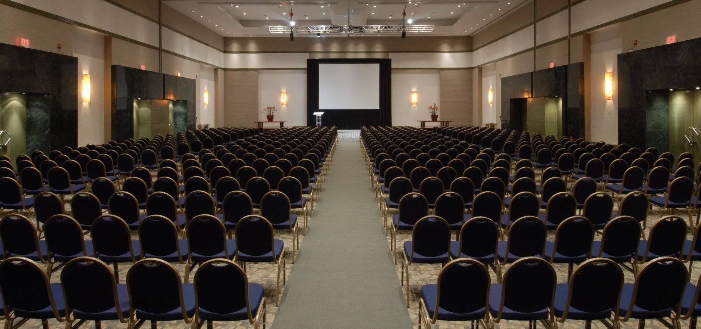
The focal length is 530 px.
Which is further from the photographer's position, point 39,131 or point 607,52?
point 607,52

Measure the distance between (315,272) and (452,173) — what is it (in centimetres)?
342

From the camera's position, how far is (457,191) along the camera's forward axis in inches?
281

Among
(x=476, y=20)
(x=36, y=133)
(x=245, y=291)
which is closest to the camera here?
(x=245, y=291)

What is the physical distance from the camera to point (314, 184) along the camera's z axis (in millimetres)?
11813

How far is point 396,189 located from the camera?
24.4ft

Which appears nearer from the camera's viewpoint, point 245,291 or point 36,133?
point 245,291

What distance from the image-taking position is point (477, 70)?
1258 inches

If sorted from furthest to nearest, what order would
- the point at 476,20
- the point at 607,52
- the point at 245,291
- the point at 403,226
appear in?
the point at 476,20 > the point at 607,52 > the point at 403,226 > the point at 245,291

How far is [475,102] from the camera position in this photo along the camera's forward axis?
32404 mm

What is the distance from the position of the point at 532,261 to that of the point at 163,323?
2.92 m

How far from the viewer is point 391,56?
3253cm

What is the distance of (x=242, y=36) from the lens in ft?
105

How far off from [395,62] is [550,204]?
27.5 meters

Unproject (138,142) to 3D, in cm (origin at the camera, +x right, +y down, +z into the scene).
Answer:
(-572, -59, 1423)

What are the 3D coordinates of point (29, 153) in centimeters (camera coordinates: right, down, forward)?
(-855, -29, 1402)

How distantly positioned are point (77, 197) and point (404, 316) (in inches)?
149

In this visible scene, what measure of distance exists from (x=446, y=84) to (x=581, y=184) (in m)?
26.4

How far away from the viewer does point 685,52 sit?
41.9 ft

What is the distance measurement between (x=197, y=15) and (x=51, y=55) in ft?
37.9

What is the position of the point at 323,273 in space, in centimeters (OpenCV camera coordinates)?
(-28, 114, 552)

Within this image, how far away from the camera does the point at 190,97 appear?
25234 mm
